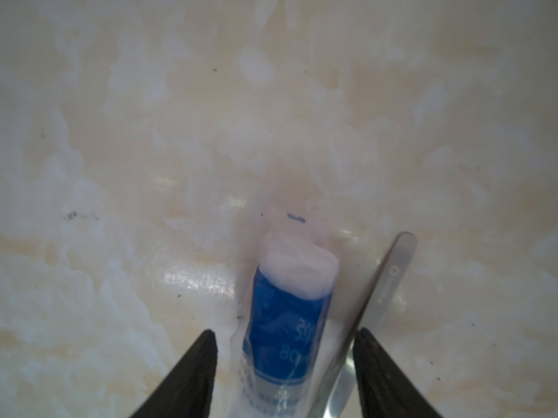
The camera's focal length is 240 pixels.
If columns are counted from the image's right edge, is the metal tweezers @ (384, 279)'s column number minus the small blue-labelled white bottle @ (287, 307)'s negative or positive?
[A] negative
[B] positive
A

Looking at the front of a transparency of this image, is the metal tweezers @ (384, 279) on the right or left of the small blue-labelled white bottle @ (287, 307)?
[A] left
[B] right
B

